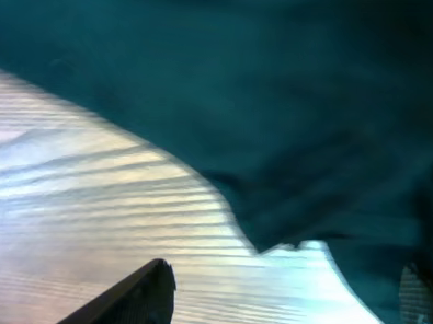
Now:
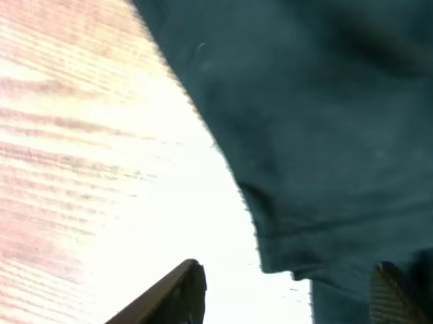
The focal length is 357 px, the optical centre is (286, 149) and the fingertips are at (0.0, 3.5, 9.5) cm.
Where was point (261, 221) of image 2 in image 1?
[235, 203]
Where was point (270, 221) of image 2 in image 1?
[242, 200]
